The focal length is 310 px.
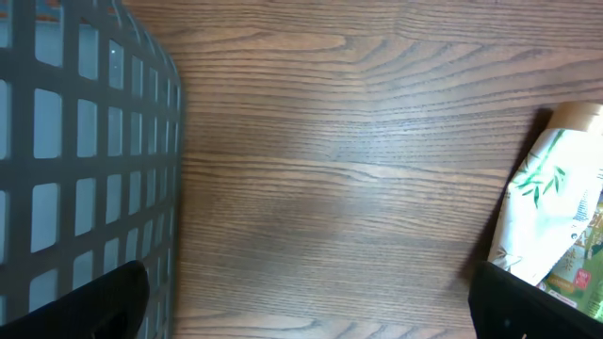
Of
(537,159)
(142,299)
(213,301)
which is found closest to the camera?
(142,299)

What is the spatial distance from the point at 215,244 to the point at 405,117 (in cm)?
23.0

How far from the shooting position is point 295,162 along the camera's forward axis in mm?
305

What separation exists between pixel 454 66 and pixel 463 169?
100 millimetres

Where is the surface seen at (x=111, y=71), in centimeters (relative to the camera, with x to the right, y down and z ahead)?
(-10.5, -5.5, 16.6)

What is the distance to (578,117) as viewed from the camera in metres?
0.256

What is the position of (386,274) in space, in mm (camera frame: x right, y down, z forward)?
(84, 105, 308)

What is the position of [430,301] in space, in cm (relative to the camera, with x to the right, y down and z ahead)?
(12.8, 13.3, 30.8)

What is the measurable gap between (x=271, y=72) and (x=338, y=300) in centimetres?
24.0

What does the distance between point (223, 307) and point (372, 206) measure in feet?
0.610

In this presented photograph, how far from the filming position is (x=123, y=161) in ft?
0.605

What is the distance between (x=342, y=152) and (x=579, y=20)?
255 millimetres

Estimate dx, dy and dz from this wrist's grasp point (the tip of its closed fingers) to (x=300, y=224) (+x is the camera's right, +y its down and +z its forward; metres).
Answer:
(-0.002, 0.020, 0.213)

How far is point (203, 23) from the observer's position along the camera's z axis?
0.301 m

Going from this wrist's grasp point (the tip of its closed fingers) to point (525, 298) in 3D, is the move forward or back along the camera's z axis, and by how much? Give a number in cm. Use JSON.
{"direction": "back", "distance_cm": 2.6}

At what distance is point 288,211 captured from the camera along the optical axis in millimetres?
308

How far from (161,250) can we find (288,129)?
0.521 ft

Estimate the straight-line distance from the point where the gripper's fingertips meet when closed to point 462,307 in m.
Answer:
0.049

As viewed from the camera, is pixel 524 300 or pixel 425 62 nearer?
pixel 524 300

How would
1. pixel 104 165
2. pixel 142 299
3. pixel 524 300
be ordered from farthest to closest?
1. pixel 104 165
2. pixel 142 299
3. pixel 524 300

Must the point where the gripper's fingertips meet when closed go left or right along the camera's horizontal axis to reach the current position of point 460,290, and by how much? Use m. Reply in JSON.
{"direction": "right", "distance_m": 0.048}

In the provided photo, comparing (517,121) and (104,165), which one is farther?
(517,121)

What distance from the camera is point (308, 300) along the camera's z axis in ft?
1.027

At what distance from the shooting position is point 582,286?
0.258 meters

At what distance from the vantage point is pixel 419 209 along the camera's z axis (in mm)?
303

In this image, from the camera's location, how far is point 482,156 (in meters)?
0.297
